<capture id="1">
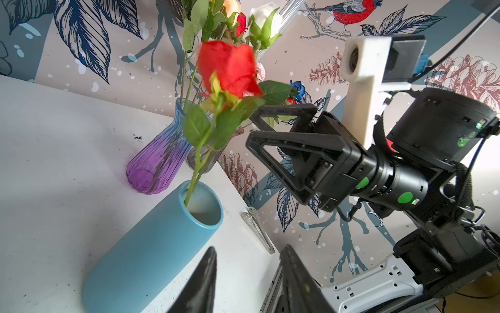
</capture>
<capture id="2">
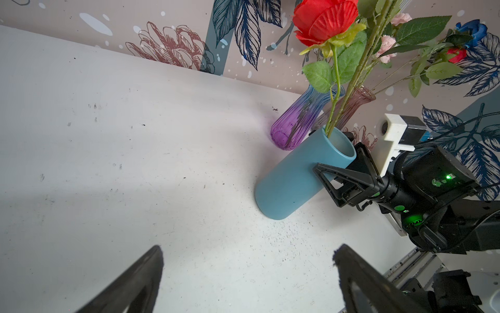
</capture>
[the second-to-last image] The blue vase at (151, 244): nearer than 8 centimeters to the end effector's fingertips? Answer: no
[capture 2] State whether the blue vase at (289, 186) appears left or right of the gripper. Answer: right
